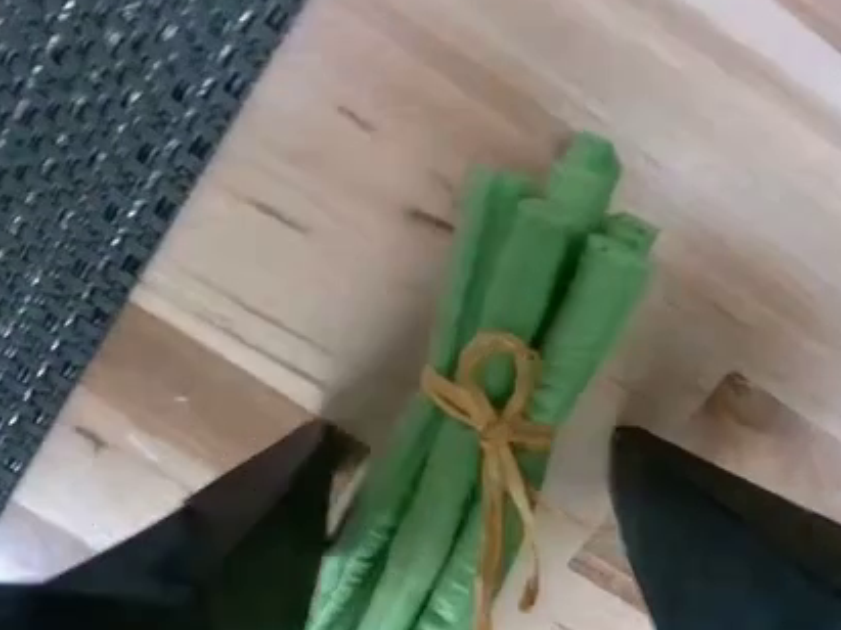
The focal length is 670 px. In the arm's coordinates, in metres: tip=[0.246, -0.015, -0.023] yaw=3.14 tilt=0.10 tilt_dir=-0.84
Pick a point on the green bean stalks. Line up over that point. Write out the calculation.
Green bean stalks: at (469, 487)
Spot straight below the gripper: (485, 456)
Error right in the image ≈ -0.003 m
Error up in the image ≈ -0.001 m
Image right, in the arm's axes = (cos(yaw), sin(yaw)) = (cos(3.14), sin(3.14)) = (-1.000, 0.002)
Image up, in the arm's axes = (-sin(yaw), cos(yaw)) = (-0.002, -1.000)
Move = error right * image right + error up * image up = -0.003 * (-1.000, 0.002) + (-0.001) * (-0.002, -1.000) = (0.003, 0.001) m
New position = tip + move = (0.246, -0.015) + (0.003, 0.001) = (0.249, -0.014) m
Distance to move = sqrt(0.003^2 + 0.001^2) = 0.003 m
Lined up before moving (within 0.02 m)? 0.003 < 0.02, so yes
